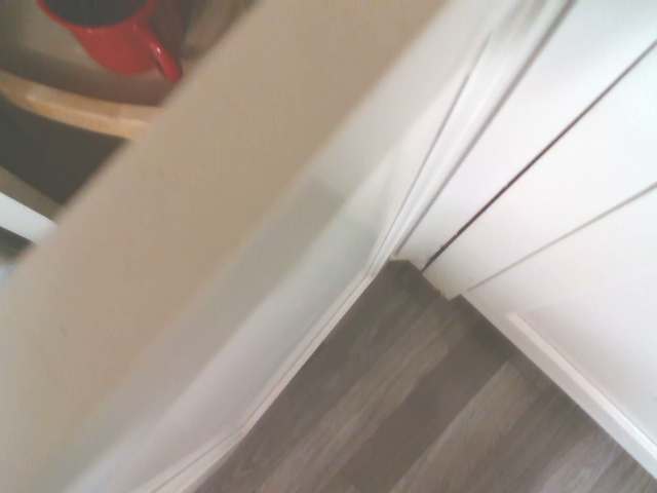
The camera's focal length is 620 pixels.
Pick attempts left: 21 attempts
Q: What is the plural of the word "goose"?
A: The plural of "goose" is "geese".
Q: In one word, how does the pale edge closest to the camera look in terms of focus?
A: Blurry
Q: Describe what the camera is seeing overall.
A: The view looks down past a blurry beige edge towards a grey wood-look floor, with white panels meeting in a corner. At the top left, part of a shiny red cup sits on a surface with a curved, light wooden edge.
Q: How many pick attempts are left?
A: There are 21 attempts left.
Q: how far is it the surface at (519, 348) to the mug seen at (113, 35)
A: 65.9 centimeters
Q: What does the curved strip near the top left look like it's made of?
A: It looks like it's made of light-coloured wood.
